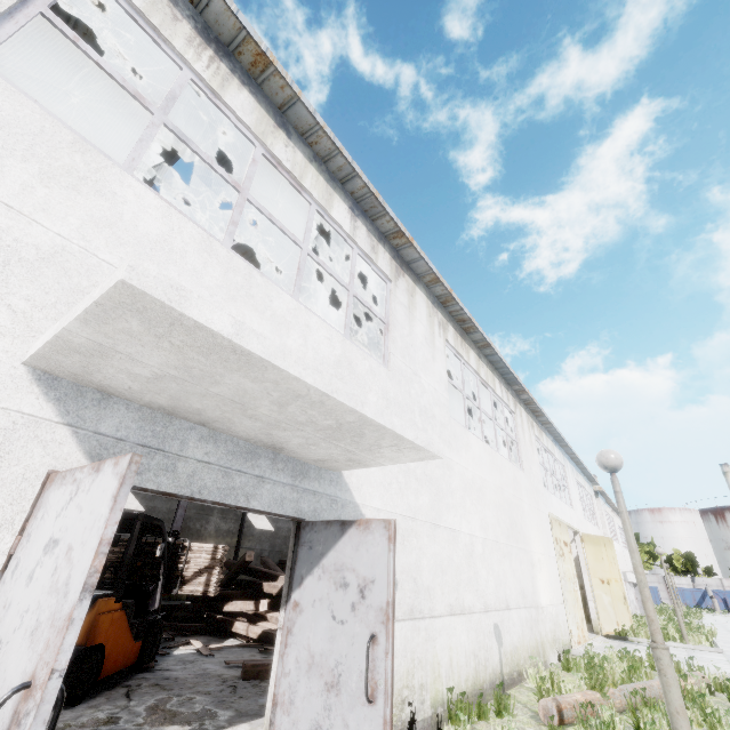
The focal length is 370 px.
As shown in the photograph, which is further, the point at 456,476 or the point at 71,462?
the point at 456,476

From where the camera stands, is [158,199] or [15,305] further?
[158,199]

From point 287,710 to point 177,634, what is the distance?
28.6ft

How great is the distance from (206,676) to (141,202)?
7462 mm

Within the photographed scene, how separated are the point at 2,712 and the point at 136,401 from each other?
6.08ft

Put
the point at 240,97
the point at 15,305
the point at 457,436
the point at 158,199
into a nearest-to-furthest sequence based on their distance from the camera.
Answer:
the point at 15,305 → the point at 158,199 → the point at 240,97 → the point at 457,436

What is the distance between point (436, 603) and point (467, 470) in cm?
300

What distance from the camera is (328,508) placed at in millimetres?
4369

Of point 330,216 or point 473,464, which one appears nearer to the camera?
point 330,216

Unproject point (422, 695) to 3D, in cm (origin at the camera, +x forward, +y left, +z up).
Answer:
(490, -77, -443)

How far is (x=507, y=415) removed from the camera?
14.4 metres

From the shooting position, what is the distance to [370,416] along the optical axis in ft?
9.58

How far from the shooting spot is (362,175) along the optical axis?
6585mm

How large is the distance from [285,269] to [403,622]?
7.64m

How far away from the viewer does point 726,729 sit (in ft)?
15.6

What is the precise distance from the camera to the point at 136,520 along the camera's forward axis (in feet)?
19.8

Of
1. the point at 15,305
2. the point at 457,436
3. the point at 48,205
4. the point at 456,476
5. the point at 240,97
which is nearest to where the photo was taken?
the point at 15,305

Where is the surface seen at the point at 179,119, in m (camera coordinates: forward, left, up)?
(6.05, 3.05, 4.05)

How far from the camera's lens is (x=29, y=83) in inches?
232

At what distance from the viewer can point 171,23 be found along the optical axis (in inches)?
170

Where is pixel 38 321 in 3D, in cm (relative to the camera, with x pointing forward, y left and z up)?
(257, 229, 30)

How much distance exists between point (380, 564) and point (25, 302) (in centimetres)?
339

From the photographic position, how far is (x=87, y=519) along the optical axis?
1.76 m
